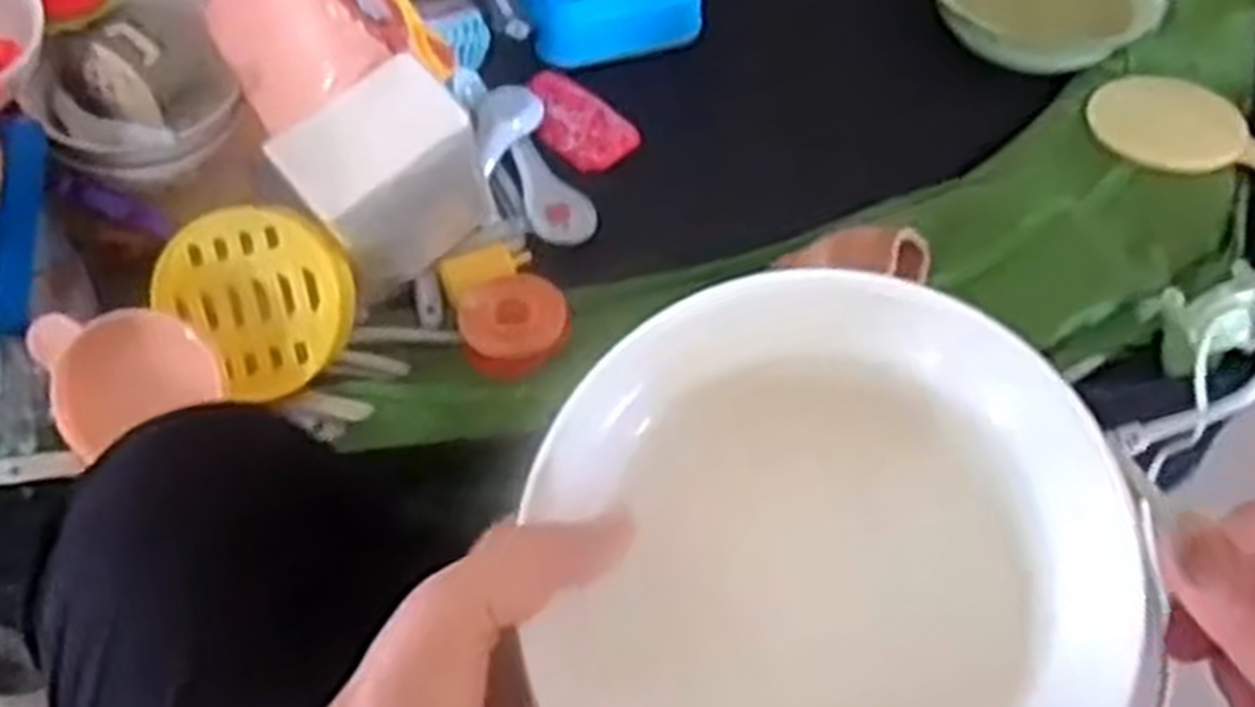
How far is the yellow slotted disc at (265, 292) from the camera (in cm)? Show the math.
Edges: (191, 221), (324, 372)
Actual span ≈ 10.5 cm
Span in pixels = √((324 − 191)² + (372 − 221)²) = 201 px
Focal length ≈ 1250 px
Distance from the camera = focal length × actual span / span in pixels = 1250 × 10.5 / 201 = 65.3 cm
